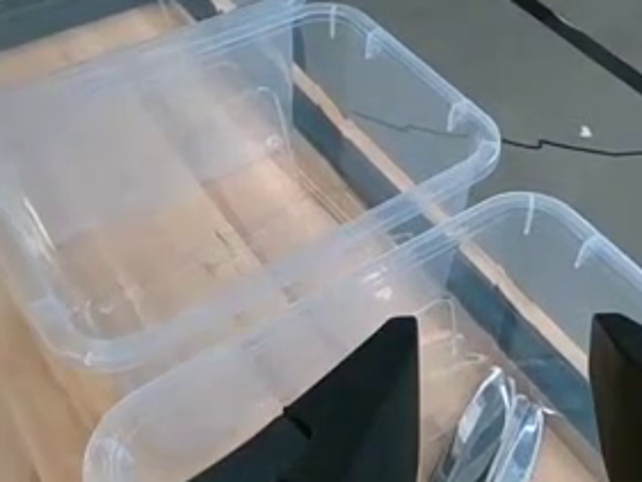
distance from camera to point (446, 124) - 17.6in
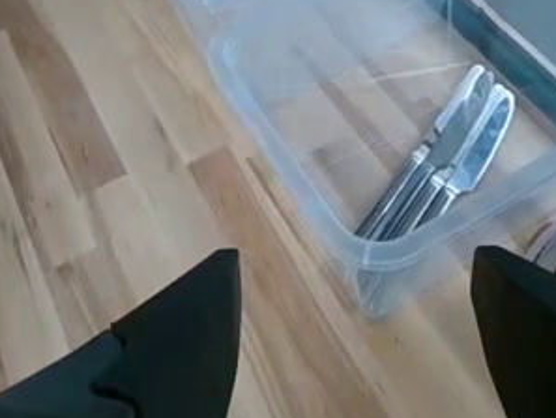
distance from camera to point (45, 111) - 21.6in
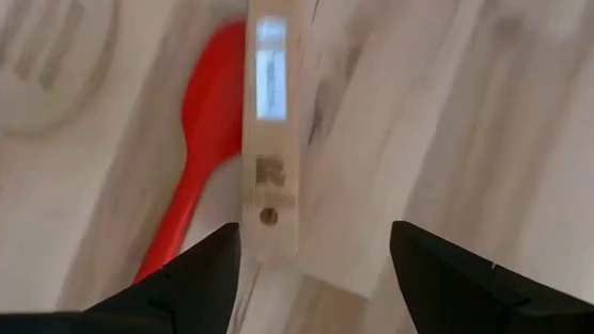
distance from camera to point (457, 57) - 6.5in
